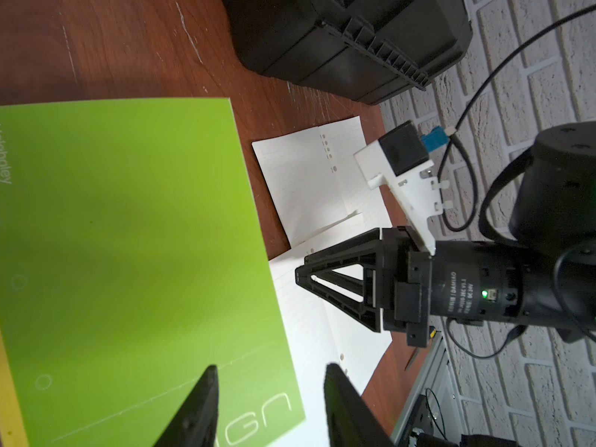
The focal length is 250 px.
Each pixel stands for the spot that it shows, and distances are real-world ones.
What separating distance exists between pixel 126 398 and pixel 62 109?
0.480 ft

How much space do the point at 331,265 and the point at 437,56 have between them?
1.204ft

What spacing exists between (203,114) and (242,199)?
2.33 inches

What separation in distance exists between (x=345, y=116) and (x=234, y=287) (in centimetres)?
38.0

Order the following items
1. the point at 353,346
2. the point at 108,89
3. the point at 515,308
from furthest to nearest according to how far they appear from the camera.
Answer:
the point at 353,346 > the point at 515,308 > the point at 108,89

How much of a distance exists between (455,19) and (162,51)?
0.353 metres

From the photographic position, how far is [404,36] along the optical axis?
1.024 feet

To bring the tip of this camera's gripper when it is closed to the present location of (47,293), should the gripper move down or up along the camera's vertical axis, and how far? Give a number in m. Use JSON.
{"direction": "up", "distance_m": 0.020}

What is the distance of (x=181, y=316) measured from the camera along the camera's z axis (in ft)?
0.459

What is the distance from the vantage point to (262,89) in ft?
0.965

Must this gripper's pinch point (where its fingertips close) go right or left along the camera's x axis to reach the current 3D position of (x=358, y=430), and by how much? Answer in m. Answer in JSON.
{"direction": "right", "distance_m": 0.023}

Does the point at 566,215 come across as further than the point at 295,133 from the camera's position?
No

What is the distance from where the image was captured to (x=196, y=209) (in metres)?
0.154

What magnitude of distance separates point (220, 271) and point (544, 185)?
0.211 metres

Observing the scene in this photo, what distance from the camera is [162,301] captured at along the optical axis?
0.445 ft

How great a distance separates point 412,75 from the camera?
41.9 centimetres

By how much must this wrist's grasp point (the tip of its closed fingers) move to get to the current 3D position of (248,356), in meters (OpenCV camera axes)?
(-0.024, 0.029, 0.065)

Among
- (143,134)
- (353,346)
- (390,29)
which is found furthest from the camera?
(353,346)

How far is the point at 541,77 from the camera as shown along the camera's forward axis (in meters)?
0.489

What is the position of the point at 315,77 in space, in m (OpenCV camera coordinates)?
(0.021, -0.183, 0.340)

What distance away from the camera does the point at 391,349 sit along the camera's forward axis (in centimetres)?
43.4

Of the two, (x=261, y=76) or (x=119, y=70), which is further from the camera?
(x=261, y=76)

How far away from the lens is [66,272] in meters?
0.114

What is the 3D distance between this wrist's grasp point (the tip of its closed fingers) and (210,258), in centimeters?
8.2

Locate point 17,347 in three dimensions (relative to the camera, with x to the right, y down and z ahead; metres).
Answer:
(-0.128, 0.053, 0.102)

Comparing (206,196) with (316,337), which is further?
(316,337)

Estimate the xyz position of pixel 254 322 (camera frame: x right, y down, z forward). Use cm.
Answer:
(-3.0, 6.2, 16.4)
